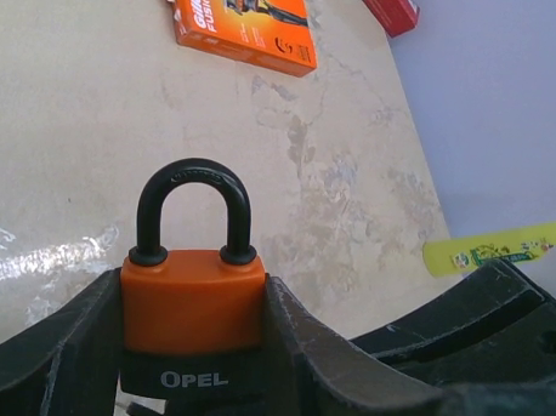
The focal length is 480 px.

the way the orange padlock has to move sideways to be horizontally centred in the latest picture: right.
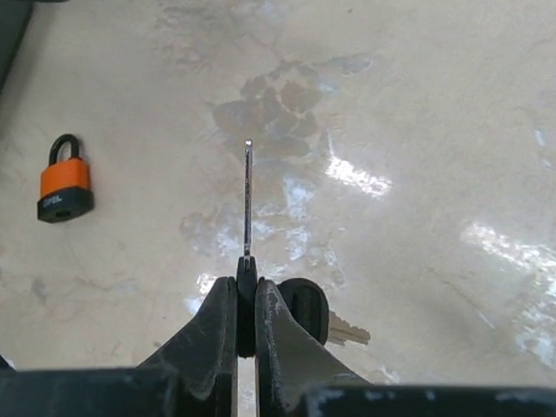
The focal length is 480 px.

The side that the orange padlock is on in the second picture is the left.
